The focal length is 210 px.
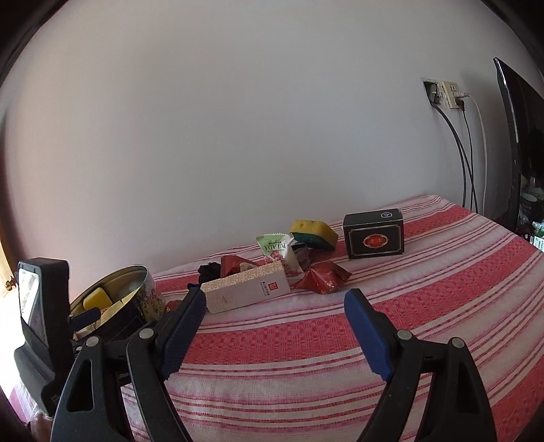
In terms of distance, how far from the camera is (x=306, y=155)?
0.41 metres

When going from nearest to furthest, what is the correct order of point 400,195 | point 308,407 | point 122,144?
point 308,407
point 122,144
point 400,195

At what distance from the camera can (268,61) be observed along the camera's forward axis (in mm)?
325

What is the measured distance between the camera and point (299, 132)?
1.272 ft

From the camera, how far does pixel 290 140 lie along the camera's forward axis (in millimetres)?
393

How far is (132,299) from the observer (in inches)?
9.42

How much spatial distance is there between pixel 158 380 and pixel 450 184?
697mm

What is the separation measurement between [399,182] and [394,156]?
6.6cm

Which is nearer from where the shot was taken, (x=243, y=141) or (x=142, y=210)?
(x=243, y=141)

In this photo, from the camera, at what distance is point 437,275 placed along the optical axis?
0.660 ft

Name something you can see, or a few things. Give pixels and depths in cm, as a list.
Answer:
- black box [374,235]: 27.0 cm
- green packet [275,248]: 28.6 cm
- yellow-green sponge [315,235]: 31.4 cm
- long white box [245,292]: 26.9 cm

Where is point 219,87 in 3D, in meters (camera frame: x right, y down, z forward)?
(-0.112, -0.301, 0.341)

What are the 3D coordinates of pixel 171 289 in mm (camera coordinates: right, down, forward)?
(-211, 113, 383)

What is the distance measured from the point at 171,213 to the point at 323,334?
399 millimetres

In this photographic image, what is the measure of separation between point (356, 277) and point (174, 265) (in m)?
0.42

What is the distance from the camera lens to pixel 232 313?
269mm

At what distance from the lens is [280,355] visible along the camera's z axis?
0.605 ft

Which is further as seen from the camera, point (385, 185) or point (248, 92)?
point (385, 185)
